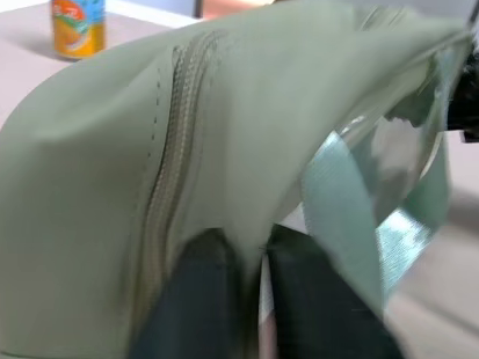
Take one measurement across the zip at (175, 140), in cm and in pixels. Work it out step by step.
Actual span: about 7.5 cm
Opposite edges: (132, 320), (201, 33)
Span in the image = sqrt((201 - 132)^2 + (320 - 33)^2) = 295 px
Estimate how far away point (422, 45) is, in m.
0.139
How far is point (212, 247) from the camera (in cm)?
8.8
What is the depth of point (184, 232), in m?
0.109
